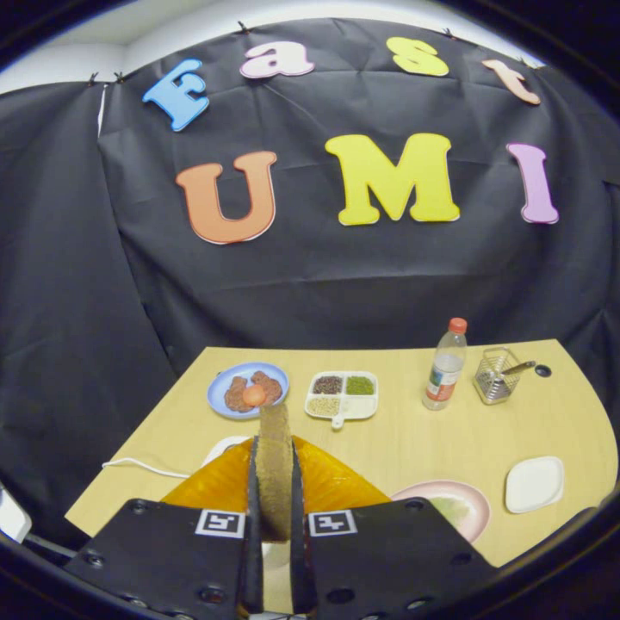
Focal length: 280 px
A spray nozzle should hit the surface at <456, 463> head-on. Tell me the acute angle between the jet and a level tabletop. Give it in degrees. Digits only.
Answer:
90
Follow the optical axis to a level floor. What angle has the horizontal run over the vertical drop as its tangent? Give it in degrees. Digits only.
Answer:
65
